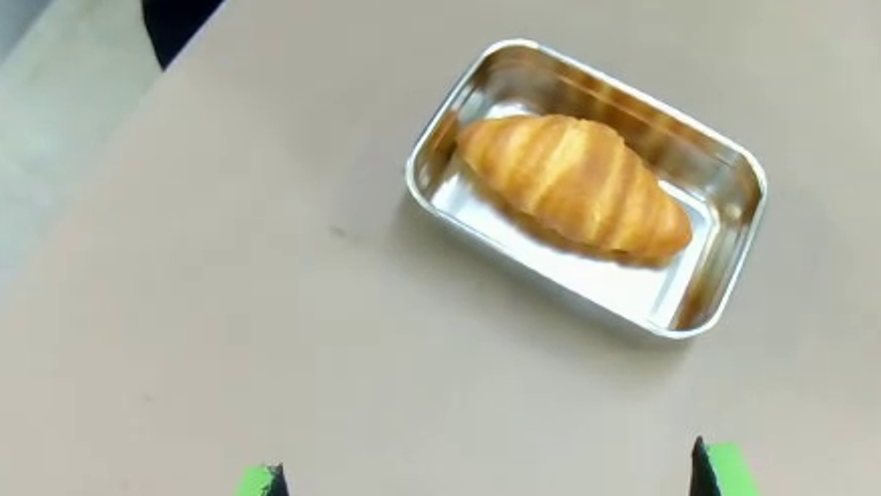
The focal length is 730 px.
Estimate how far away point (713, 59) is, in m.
0.491
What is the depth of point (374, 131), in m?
0.451
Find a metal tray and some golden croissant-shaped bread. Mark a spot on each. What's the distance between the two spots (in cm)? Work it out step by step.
Metal tray: at (673, 300), depth ~ 42.1 cm
Golden croissant-shaped bread: at (562, 169), depth ~ 40.4 cm
Gap in the image plane ~ 10.1 cm
Depth gap = 42.1 - 40.4 = 1.7 cm
Distance = sqrt(gap in the image plane**2 + depth gap**2) = sqrt(10.1**2 + 1.7**2) = 10.2 cm
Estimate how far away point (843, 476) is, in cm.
39.1
